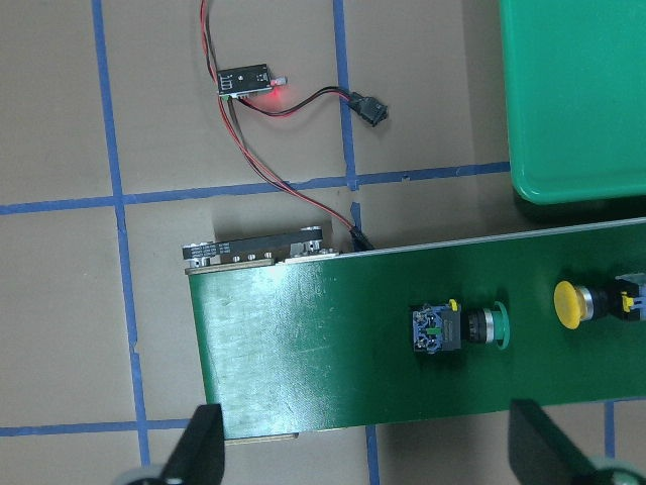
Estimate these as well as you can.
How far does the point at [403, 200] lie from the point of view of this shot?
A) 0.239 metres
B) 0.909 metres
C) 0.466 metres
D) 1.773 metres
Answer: C
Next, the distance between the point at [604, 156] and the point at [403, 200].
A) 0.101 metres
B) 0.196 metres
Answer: B
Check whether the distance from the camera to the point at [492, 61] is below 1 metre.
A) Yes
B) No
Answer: A
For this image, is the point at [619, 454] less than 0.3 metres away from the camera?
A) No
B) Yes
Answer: A
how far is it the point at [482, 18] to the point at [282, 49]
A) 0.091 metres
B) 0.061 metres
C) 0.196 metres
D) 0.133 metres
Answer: C
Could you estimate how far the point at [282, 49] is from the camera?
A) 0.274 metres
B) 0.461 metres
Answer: B
